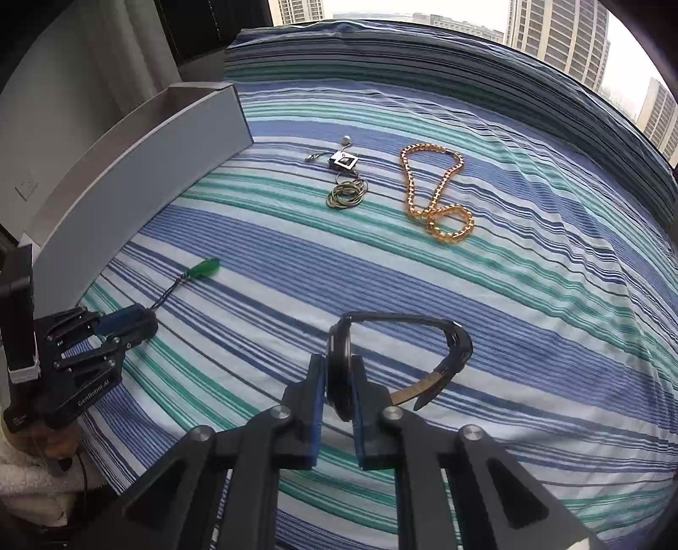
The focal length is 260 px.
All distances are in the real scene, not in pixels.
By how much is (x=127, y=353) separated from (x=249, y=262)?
0.522 ft

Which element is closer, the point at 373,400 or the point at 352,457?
the point at 373,400

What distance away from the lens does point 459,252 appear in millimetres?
205

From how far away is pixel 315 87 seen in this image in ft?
1.295

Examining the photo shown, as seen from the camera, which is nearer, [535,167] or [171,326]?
[171,326]

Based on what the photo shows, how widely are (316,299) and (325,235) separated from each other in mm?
61

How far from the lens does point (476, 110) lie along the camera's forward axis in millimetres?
325

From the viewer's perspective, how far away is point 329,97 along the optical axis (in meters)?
0.365

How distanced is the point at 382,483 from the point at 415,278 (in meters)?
0.155

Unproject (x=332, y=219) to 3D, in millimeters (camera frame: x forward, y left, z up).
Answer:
(232, 2, 66)

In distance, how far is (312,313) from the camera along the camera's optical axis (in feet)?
0.637

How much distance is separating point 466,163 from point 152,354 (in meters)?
0.393

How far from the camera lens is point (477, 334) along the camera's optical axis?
173 mm

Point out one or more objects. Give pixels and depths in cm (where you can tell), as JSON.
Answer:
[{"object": "gold chain", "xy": [437, 191]}, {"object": "long grey open box", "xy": [140, 169], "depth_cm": 21.4}, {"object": "pendant", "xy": [204, 268], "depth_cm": 21.9}, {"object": "black wristwatch", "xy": [339, 360], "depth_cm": 10.2}]

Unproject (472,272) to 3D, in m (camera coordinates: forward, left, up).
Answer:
(0.196, -0.115, 0.016)

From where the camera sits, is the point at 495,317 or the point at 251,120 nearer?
the point at 495,317

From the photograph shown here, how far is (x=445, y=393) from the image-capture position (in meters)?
0.158

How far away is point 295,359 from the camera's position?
17.9 cm
